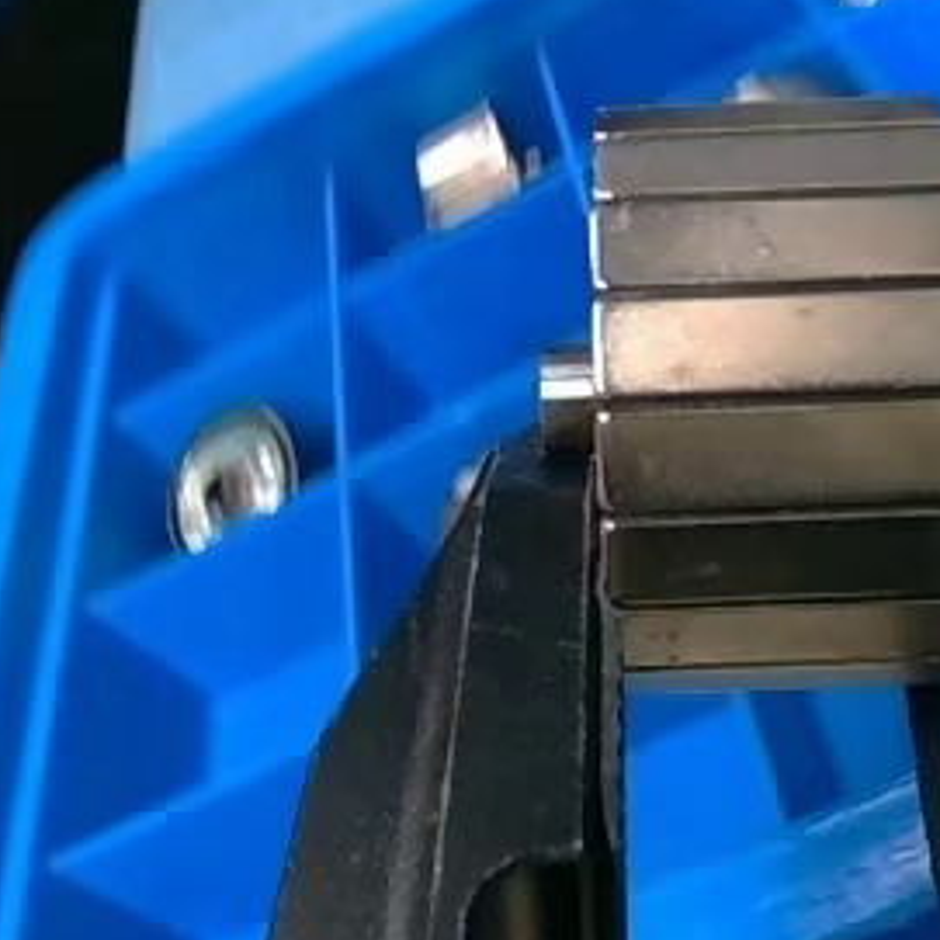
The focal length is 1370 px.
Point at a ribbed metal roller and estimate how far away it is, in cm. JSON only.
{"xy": [792, 397], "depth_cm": 7.7}
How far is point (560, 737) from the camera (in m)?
0.065
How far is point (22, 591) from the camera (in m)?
0.218
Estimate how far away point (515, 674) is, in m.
0.068
